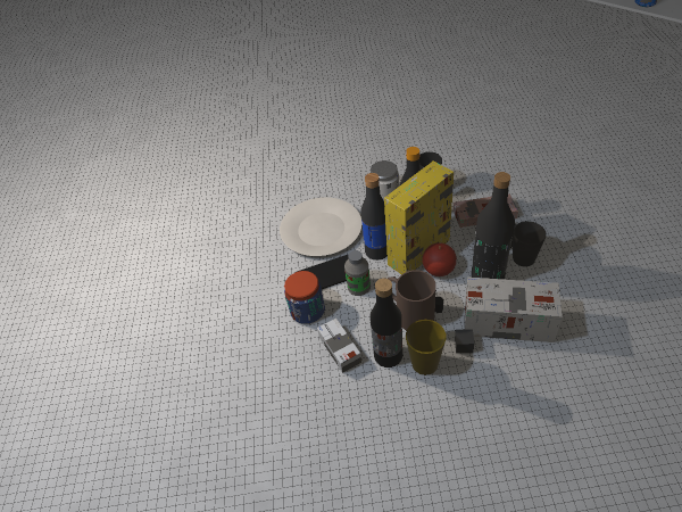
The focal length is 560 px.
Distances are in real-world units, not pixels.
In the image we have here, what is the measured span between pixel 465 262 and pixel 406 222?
229 millimetres

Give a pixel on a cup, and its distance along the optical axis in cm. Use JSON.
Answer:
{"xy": [425, 341], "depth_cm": 113.1}

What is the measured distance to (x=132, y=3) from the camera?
2417 millimetres

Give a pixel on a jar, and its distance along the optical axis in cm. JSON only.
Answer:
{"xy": [304, 297], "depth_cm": 116.5}

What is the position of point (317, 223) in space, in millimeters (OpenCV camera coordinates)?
(-58, -82, 1434)

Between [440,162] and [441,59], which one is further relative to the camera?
[441,59]

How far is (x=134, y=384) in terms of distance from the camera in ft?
3.87

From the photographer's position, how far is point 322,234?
1405mm

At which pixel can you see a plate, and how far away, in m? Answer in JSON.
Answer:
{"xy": [321, 226], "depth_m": 1.424}

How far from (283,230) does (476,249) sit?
19.39 inches

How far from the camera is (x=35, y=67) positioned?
2.11m

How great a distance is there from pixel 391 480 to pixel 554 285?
19.64 inches

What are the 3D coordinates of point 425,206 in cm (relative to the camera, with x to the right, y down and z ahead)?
(18.0, -10.5, 118.5)

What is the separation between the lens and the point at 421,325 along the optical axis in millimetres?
1099

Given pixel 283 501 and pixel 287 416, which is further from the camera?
pixel 287 416

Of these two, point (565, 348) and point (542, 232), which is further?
point (542, 232)

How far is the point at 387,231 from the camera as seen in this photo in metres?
1.23

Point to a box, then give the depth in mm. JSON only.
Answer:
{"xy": [339, 345], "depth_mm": 1145}

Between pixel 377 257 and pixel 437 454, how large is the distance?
48.4cm

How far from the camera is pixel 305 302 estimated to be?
1.18 metres

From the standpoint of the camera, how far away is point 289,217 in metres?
1.44
